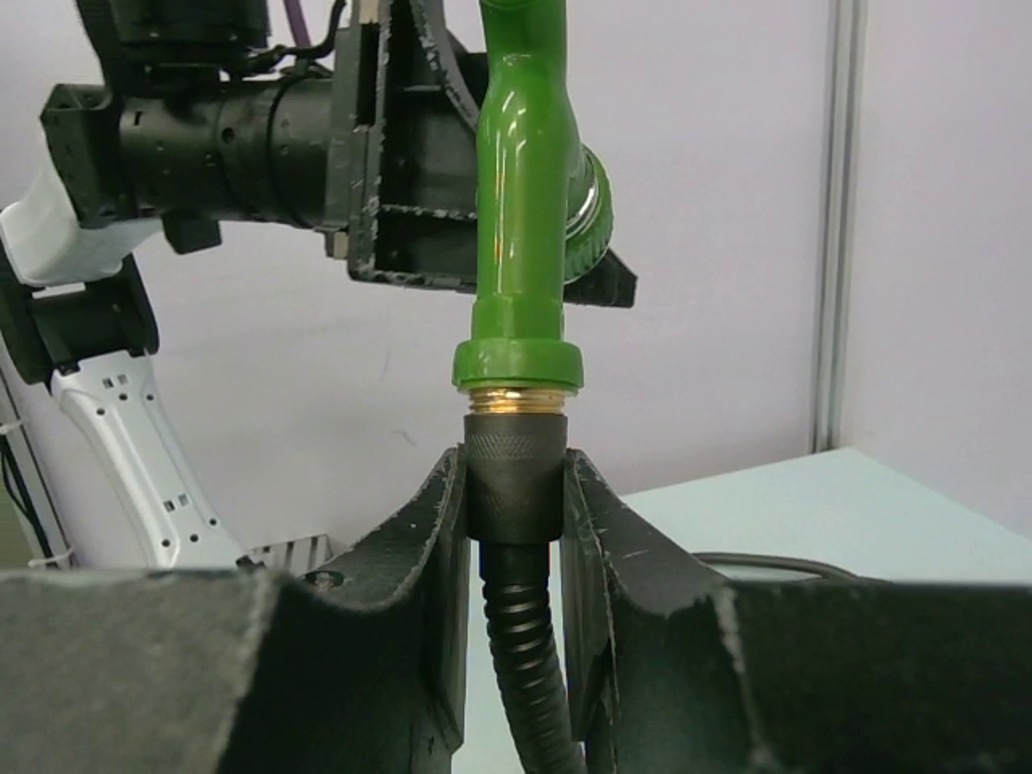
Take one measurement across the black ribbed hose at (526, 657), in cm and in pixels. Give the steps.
Physical size: about 1.4 cm
Edge pixels: (494, 663), (557, 653)
Size in the image = sqrt((557 - 494)^2 + (663 - 653)^2) = 64 px
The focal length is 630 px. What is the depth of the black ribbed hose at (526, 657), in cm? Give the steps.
Distance = focal length * physical size / size in the image = 630 * 1.4 / 64 = 13.8 cm
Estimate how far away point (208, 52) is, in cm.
23.9
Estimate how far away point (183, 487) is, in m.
0.47
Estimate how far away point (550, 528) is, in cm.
13.1
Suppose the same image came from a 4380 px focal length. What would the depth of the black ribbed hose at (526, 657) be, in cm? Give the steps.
Distance = focal length * physical size / size in the image = 4380 * 1.4 / 64 = 95.8 cm
